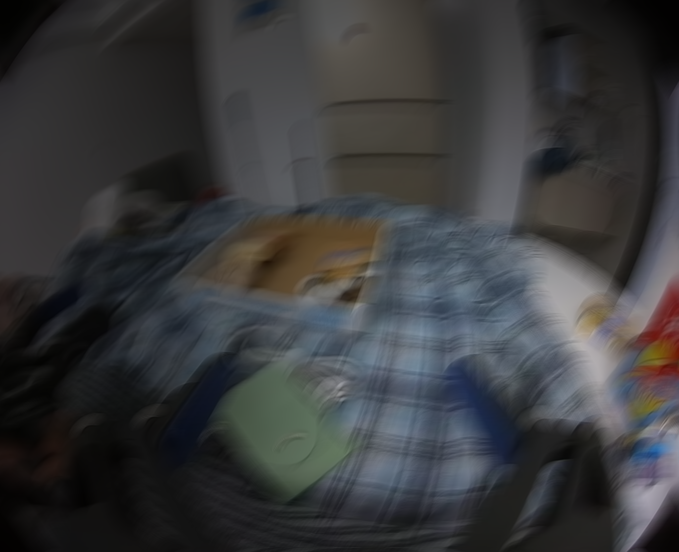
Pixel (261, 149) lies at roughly 1.6 metres from the camera.
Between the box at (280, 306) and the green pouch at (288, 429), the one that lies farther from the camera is the box.
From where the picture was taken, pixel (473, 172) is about 1.3 metres away.
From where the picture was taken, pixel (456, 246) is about 0.4 metres away.
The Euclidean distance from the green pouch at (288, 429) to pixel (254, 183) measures 1.9 metres.
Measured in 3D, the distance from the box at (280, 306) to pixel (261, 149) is 1.7 metres.
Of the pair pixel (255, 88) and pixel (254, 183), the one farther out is pixel (254, 183).
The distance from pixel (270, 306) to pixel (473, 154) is 1.5 metres.
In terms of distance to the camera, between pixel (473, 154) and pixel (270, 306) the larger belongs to pixel (473, 154).
